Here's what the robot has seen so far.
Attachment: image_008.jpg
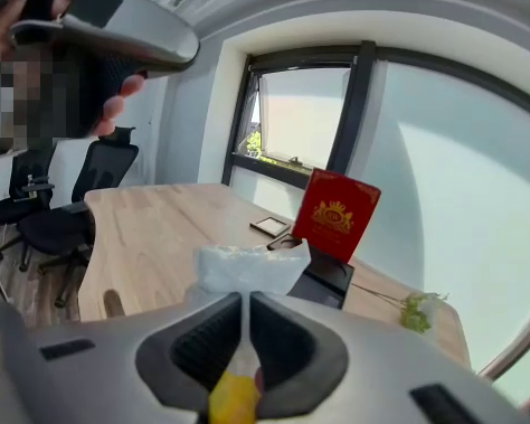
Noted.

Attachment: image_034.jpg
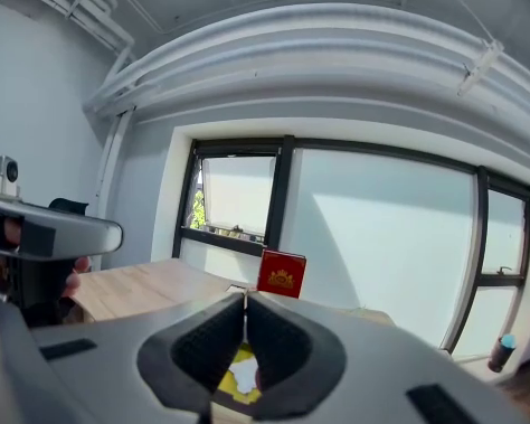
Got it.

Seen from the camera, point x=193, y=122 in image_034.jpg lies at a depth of 119.0 cm.
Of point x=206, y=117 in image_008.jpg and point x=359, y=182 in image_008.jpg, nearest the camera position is point x=359, y=182 in image_008.jpg.
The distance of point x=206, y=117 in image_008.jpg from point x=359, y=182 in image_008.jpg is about 116.2 cm.
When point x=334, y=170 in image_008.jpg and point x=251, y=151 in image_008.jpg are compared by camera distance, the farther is point x=251, y=151 in image_008.jpg.
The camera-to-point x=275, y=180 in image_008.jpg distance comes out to 123.7 cm.
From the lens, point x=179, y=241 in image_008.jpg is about 43.2 cm away.
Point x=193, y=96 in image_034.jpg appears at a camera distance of 117.1 cm.
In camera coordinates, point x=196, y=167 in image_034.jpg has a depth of 150.9 cm.
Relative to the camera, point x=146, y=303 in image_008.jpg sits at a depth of 23.9 cm.
